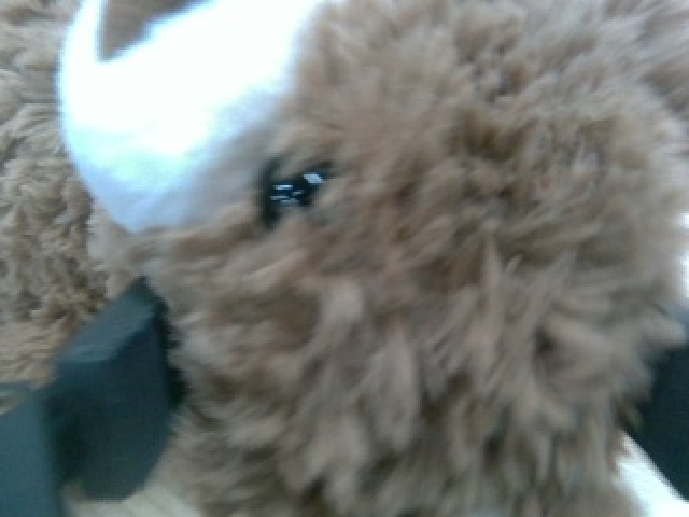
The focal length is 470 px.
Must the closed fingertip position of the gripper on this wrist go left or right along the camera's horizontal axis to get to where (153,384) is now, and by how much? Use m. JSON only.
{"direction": "left", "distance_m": 0.037}

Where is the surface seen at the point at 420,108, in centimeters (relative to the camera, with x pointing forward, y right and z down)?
(6.9, 1.1, -2.2)

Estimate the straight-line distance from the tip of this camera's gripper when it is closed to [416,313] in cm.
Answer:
4.8

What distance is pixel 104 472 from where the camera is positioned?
0.067 meters

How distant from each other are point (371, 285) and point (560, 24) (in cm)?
5.1

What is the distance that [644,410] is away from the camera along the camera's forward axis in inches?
2.78

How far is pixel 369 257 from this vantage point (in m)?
0.066

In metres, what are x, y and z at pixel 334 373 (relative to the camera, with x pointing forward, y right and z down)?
(0.064, -0.001, 0.016)

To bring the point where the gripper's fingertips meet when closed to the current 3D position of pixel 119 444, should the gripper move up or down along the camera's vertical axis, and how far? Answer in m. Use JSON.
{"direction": "down", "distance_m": 0.020}

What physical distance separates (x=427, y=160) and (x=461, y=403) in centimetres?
3.4

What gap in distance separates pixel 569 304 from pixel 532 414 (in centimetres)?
1.6

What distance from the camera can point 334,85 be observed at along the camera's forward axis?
7.1 centimetres

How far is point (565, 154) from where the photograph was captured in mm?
68

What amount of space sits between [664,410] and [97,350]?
82 mm

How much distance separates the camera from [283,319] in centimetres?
6.6

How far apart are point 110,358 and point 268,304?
0.022 metres

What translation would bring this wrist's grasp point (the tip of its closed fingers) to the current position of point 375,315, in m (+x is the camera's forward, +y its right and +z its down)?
(-0.048, -0.004, 0.001)

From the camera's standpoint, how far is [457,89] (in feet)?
0.229

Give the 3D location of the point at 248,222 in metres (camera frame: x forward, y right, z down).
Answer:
(0.070, -0.014, -0.005)

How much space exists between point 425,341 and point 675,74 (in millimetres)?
62

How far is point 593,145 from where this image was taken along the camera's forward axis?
0.226 ft

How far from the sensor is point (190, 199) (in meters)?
0.074
